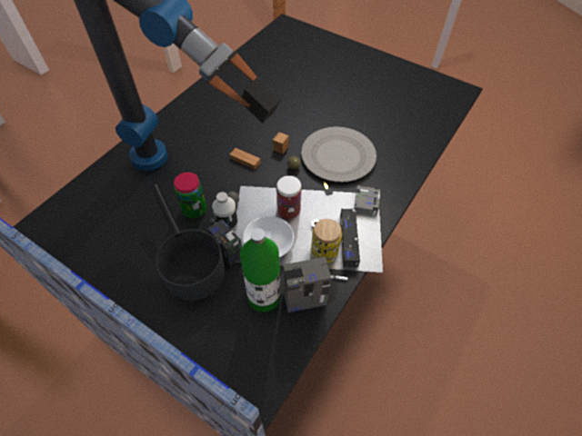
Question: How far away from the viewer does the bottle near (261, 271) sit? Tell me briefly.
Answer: About 94.2 cm.

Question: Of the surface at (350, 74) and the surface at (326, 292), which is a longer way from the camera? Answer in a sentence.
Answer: The surface at (350, 74) is further away.

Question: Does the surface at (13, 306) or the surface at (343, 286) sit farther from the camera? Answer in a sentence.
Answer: The more distant is the surface at (13, 306).

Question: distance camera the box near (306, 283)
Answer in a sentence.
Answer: The depth is 100.8 cm.

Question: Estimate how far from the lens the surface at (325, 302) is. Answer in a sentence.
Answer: Its depth is about 112.2 cm.

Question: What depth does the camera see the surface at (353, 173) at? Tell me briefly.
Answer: Close to 139.6 cm.

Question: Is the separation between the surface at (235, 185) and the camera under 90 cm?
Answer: No

